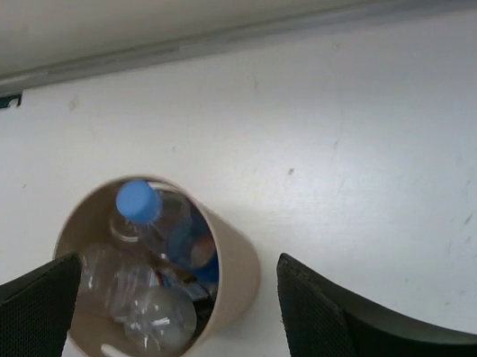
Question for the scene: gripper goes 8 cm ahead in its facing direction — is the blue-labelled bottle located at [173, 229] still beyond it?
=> Yes
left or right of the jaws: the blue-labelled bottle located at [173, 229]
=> left
